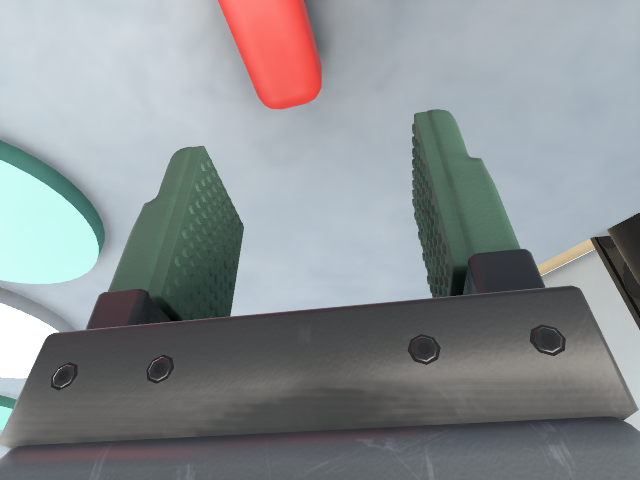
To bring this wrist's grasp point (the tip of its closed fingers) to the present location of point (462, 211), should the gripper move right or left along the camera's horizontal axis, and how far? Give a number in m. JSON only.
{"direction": "right", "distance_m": 0.031}

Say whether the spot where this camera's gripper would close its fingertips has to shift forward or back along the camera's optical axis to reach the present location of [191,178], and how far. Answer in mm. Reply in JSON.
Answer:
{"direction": "back", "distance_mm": 20}

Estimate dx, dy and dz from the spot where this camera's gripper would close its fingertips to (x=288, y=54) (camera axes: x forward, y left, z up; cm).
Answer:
(0.8, 1.0, 4.3)

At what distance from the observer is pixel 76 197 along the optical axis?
0.217 m

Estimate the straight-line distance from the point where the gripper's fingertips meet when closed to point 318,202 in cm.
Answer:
9.7

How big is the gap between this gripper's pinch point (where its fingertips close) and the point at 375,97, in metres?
0.068

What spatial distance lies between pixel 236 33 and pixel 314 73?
30 millimetres

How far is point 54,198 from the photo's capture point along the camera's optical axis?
20.9 centimetres

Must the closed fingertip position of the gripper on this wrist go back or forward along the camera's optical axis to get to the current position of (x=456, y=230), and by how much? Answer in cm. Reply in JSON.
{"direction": "back", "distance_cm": 4.6}

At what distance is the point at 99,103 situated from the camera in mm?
179

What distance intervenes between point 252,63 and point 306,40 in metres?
0.020

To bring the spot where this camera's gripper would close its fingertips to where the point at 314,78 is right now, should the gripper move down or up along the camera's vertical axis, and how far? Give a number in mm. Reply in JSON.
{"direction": "up", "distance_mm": 39}

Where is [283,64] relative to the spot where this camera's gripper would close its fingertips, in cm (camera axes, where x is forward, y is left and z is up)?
(1.1, 1.2, 4.1)

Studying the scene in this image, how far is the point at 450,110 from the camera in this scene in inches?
7.15

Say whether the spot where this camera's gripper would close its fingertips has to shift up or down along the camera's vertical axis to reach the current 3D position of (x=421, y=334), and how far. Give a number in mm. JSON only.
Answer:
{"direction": "down", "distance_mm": 35}

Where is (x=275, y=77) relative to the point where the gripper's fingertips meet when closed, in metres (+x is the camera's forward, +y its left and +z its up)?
(0.014, 0.015, 0.038)

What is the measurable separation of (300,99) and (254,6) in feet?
0.115

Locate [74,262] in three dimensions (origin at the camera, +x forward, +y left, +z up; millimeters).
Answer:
(253, 153, -14)

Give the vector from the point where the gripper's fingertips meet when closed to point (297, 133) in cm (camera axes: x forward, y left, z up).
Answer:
(6.1, 1.0, 3.0)

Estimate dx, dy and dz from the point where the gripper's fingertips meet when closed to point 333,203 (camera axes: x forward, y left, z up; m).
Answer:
(0.098, -0.009, 0.000)
